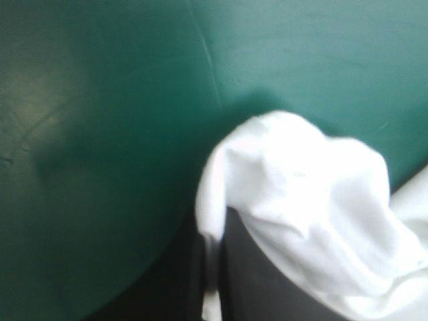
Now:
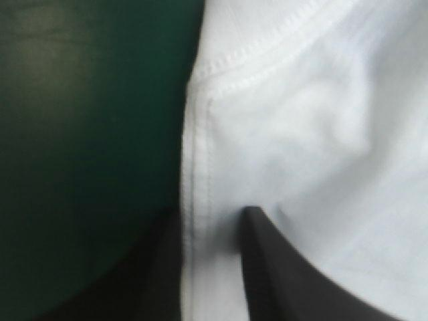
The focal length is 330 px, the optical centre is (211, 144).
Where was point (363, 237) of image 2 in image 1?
out of view
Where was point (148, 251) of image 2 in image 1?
on the gripper
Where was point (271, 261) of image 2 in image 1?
on the gripper
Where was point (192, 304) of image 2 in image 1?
out of view
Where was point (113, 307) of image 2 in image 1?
on the gripper
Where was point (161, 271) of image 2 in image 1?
on the gripper
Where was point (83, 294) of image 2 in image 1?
on the gripper
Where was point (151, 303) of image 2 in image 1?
on the gripper
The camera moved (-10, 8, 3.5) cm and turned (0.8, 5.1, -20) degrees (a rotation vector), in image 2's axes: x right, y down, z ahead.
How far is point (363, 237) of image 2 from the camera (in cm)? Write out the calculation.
Match in image 1: out of view, so can't triangulate
Depth by eye ≈ 13.8 cm
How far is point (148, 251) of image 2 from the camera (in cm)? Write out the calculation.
Match in image 1: it moves with the camera, so can't triangulate
Depth by eye ≈ 8.6 cm
